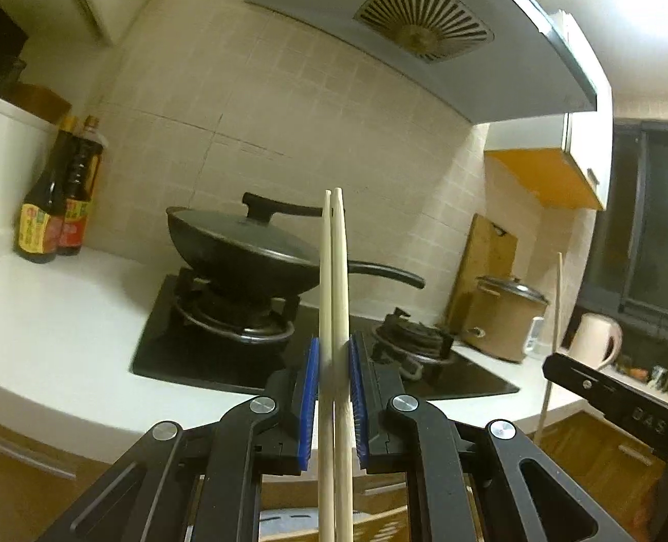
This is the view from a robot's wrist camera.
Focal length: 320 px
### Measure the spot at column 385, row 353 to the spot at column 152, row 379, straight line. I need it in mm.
447

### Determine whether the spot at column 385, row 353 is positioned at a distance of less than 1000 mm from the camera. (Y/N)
Y

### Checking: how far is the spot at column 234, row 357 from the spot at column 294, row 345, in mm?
138

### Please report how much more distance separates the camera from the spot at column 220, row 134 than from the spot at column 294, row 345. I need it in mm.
188

